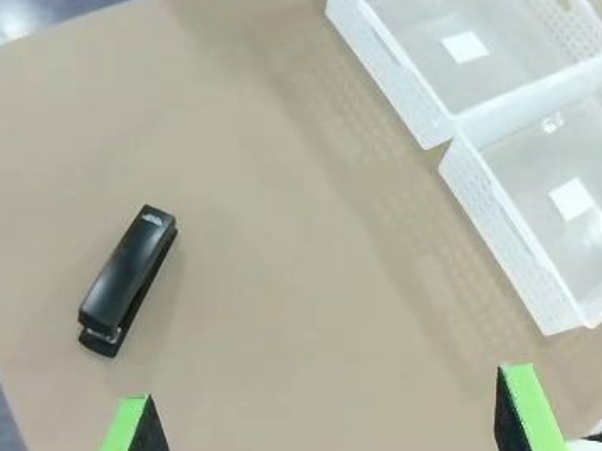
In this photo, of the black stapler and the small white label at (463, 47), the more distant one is the small white label.
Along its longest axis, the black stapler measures 12.1 cm.
